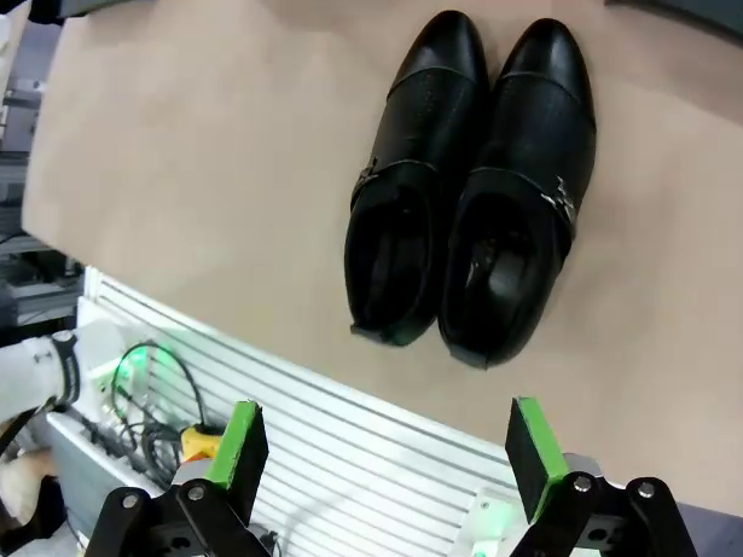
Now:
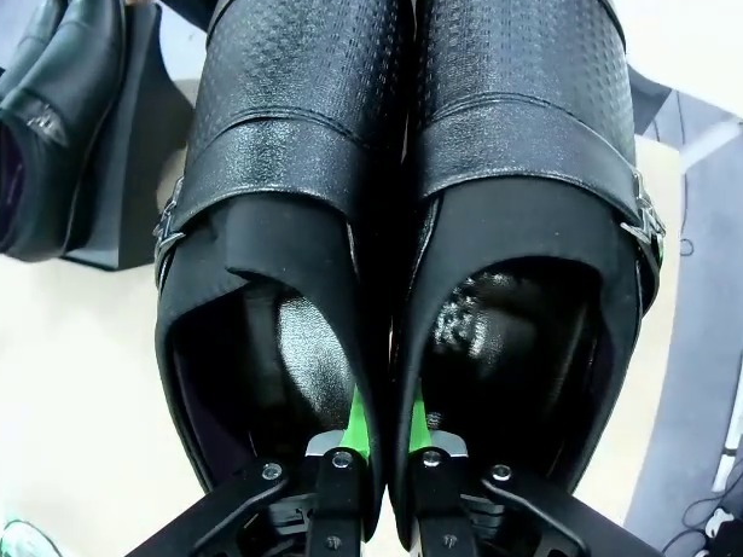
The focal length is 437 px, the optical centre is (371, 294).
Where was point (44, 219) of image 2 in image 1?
out of view
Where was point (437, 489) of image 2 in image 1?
on the gripper
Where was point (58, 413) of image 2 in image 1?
[258, 154]
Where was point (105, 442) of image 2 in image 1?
[327, 174]
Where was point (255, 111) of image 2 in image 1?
moved
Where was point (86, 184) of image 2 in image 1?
out of view
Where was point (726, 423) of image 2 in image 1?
out of view
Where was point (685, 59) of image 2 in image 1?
out of view
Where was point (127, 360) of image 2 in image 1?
[375, 74]
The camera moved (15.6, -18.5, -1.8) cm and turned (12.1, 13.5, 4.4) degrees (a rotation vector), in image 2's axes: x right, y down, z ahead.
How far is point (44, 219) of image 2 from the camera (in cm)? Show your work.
Same point in image 1: out of view, so can't triangulate
Depth ≈ 29.0 cm
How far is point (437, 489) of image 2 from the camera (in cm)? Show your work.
Same point in image 1: it moves with the camera, so can't triangulate
Depth ≈ 9.1 cm
